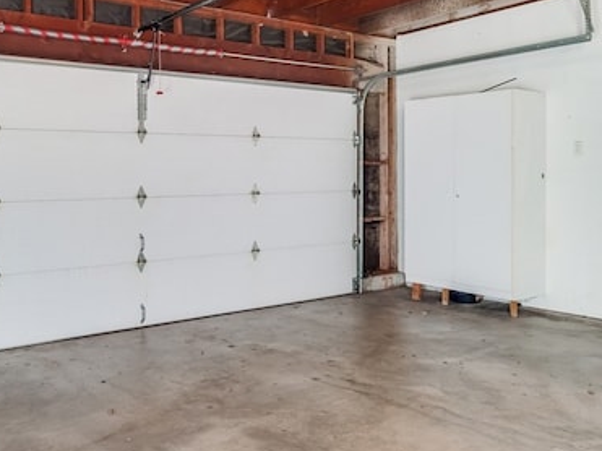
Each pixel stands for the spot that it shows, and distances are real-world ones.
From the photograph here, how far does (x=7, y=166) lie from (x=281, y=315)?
260 cm

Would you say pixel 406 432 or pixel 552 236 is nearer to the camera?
pixel 406 432

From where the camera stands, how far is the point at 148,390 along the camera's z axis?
146 inches

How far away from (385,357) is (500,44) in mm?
3254

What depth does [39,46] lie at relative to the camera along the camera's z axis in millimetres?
4649

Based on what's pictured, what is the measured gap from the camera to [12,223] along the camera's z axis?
4.47 metres

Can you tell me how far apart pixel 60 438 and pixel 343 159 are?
13.6 feet

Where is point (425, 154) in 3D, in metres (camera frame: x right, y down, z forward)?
(1.20, -0.69, 6.13)

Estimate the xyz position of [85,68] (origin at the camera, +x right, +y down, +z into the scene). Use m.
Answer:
(-1.68, -1.22, 4.73)

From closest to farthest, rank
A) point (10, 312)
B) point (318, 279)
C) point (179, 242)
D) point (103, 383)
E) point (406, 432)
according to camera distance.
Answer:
point (406, 432) < point (103, 383) < point (10, 312) < point (179, 242) < point (318, 279)

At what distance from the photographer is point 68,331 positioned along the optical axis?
4771 mm

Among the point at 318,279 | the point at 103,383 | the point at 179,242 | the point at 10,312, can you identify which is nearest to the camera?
the point at 103,383

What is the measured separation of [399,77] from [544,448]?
14.8 feet

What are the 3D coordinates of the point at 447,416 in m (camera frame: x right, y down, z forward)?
(0.75, 0.98, 3.37)

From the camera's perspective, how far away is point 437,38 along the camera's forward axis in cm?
638

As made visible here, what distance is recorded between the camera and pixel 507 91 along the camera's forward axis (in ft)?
17.6

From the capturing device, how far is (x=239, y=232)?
5.70 meters

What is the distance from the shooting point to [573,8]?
5.37m

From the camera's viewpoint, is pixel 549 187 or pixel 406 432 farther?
pixel 549 187

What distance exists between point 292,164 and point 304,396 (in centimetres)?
289

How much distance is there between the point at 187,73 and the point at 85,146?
1.13 metres

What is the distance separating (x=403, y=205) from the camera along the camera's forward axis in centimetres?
666

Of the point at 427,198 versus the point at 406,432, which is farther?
the point at 427,198
